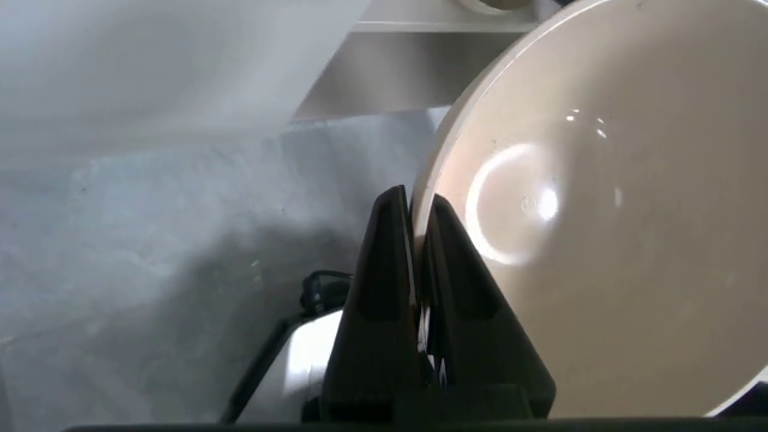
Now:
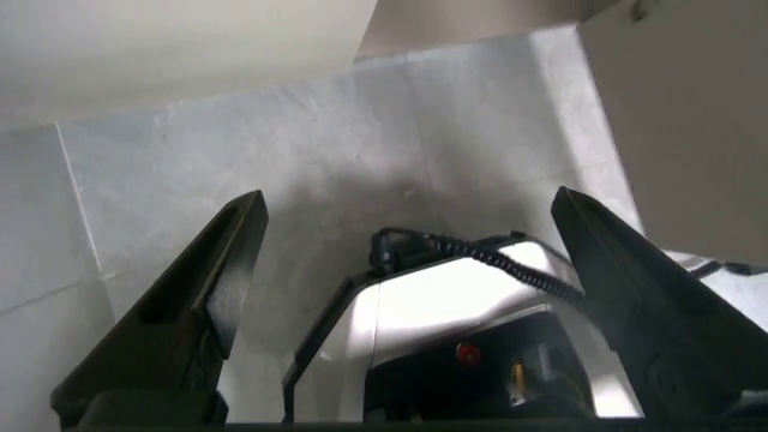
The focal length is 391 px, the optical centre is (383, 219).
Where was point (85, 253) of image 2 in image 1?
out of view
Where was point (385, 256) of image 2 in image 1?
[316, 296]
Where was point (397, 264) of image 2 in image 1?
[327, 303]
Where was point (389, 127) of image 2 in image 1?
[312, 184]
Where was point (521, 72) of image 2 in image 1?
[422, 139]
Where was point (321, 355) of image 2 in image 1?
[256, 396]
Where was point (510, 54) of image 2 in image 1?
[413, 124]
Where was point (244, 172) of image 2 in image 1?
[170, 225]
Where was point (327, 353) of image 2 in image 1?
[262, 394]
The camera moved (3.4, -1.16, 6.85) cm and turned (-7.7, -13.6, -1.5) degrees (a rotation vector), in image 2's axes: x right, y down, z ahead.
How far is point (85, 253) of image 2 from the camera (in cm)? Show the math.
Same point in image 1: out of view, so can't triangulate
Estimated depth ≈ 57.2 cm
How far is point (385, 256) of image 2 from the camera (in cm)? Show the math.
Same point in image 1: (316, 296)
Lens distortion: small
Corrected for the turn = (316, 296) rotated by (7.7, 13.6, 1.5) degrees = (409, 241)
Disparity in x = 409 - 385 = 24 px
Pixels from centre = 409 - 383 = 26 px
Depth = (focal length * move right - pixels from centre * move ahead) / disparity = (391 * 3.4 - 26 * 6.85) / 24 = (1329.4 - 178.1) / 24 = 1151.3 / 24 = 48.0 cm
